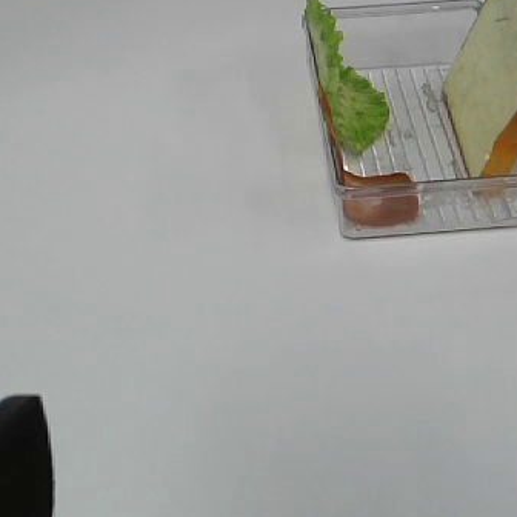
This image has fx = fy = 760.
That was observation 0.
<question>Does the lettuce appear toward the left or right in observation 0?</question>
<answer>right</answer>
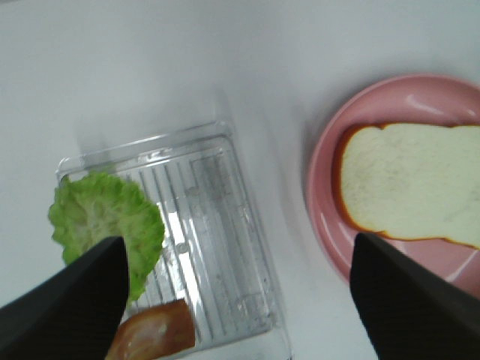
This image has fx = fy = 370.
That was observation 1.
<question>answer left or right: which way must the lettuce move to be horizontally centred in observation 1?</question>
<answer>right</answer>
